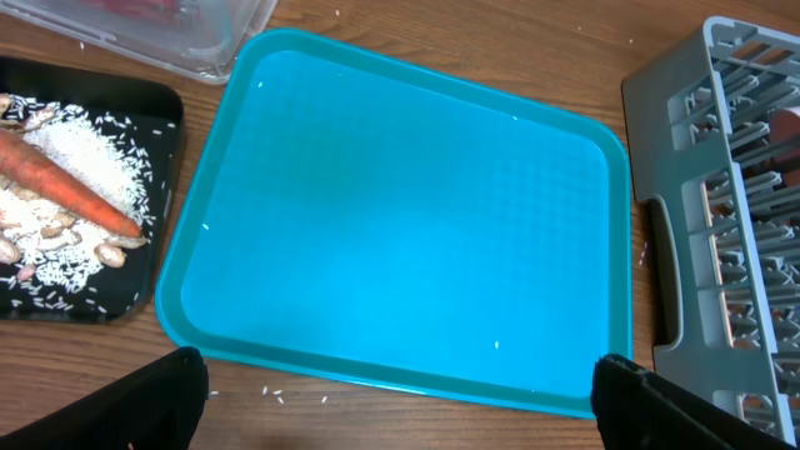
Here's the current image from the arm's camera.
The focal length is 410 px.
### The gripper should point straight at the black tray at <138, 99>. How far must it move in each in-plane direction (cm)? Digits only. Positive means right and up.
(-21.4, 2.1)

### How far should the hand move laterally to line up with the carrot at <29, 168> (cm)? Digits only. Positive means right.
-26.6

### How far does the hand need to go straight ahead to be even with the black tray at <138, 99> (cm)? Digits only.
26.8

